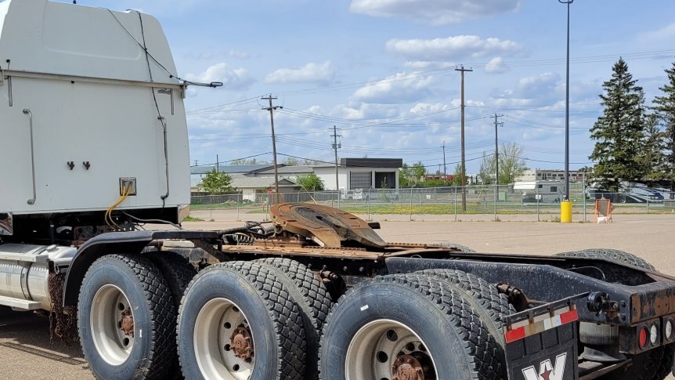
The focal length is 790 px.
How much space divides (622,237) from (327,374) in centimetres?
2119

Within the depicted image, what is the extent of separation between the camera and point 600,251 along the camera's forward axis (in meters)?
5.74

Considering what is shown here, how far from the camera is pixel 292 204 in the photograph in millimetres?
6355

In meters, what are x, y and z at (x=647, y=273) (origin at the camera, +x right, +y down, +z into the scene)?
(1.94, 0.53, 5.15)

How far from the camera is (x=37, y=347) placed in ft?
26.0

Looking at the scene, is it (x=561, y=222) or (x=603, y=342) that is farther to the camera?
(x=561, y=222)

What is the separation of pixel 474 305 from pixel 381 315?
0.52m

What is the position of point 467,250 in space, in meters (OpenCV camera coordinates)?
(1.05, 0.50, 6.57)

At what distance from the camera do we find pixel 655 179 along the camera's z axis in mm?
68887

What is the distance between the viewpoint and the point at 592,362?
17.6ft

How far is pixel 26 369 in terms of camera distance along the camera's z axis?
22.6ft

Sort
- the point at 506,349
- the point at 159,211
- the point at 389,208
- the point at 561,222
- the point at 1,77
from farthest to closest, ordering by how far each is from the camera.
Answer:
the point at 389,208 > the point at 561,222 > the point at 159,211 > the point at 1,77 > the point at 506,349

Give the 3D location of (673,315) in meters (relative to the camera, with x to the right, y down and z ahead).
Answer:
(1.94, 0.73, 4.75)

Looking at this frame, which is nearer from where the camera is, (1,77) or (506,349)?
(506,349)

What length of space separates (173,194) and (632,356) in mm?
5384

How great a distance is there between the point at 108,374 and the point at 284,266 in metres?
1.88

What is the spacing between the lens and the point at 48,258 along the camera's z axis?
706 cm

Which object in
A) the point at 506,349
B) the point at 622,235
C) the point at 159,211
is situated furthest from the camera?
the point at 622,235

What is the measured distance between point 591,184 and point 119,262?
70548 mm

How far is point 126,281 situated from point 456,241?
1785cm

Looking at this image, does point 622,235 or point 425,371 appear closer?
point 425,371

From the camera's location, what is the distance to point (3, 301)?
753 centimetres

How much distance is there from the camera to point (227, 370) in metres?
5.45
